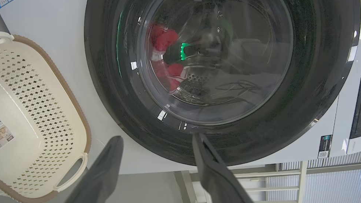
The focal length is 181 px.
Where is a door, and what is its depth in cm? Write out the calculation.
Location: (314, 89)
Edges: (90, 72), (348, 72)
Size in the image = 348 - 90 = 258 px
Physical size ~ 45.3 cm
Distance = focal length * physical size / size in the image = 181 * 45.3 / 258 = 31.8 cm
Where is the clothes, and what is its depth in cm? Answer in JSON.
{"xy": [165, 39], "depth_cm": 43.8}
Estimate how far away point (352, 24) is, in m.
0.240
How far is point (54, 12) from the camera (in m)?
0.367
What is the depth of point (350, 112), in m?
0.340
